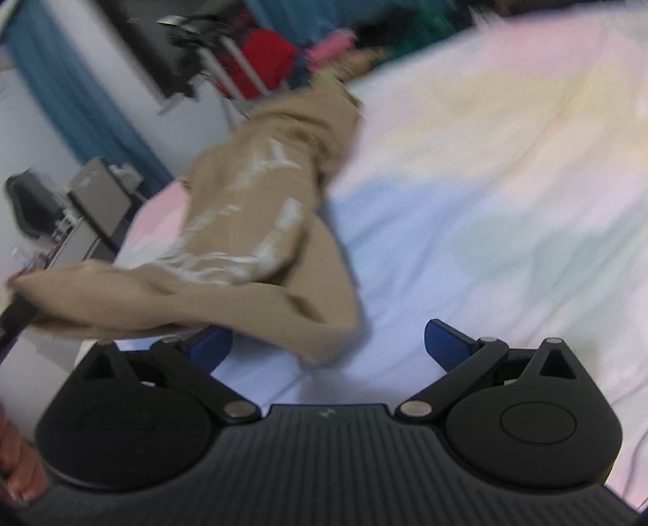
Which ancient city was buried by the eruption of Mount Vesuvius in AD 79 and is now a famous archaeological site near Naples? Pompeii
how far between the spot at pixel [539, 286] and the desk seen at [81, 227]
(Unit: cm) A straight line from the spot at pixel [539, 286] to the desk seen at [81, 227] would be 165.4 cm long.
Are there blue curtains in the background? Yes, there are
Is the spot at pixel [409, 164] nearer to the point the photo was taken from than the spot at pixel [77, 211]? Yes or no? yes
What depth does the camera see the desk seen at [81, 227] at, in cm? By my estimate, the desk seen at [81, 227] is 110.9 cm from the camera.
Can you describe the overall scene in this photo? A black gripper with blue-tipped fingers is in front of a bed covered in a pastel multicolored sheet. A tan garment with white markings lies on the bed. Behind it are blue curtains, a pile of colorful fabric and some furniture along a white wall.
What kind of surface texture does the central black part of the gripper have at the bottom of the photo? It has a ribbed texture made of narrow parallel ridges.
